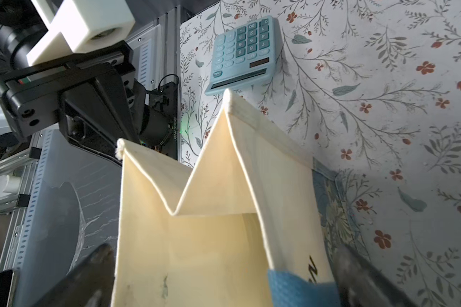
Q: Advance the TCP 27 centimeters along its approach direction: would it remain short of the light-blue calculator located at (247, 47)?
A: Yes
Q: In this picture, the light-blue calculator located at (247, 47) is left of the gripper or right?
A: Right
